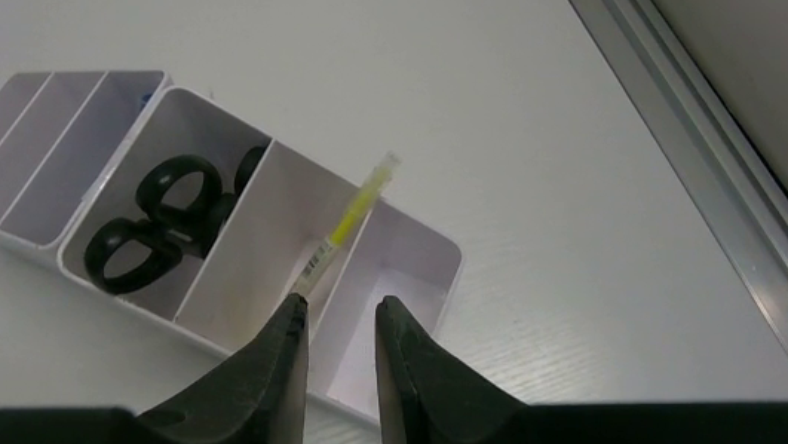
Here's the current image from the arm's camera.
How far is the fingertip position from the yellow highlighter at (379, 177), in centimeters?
12.4
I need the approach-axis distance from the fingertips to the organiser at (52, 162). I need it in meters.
0.122
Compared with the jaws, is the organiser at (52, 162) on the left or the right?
left
